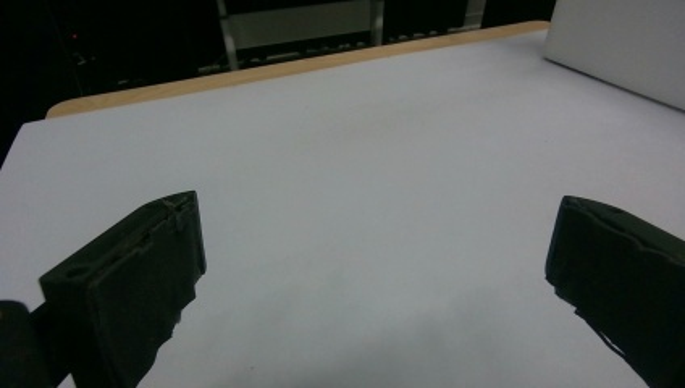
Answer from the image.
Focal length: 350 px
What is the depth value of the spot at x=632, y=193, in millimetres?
roughly 245 mm
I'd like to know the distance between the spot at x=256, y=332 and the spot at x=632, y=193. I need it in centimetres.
roughly 26.6 cm
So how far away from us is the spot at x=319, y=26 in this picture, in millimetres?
roughly 1715 mm
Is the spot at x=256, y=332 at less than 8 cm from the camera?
no
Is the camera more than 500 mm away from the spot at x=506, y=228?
no
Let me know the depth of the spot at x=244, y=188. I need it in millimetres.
roughly 253 mm
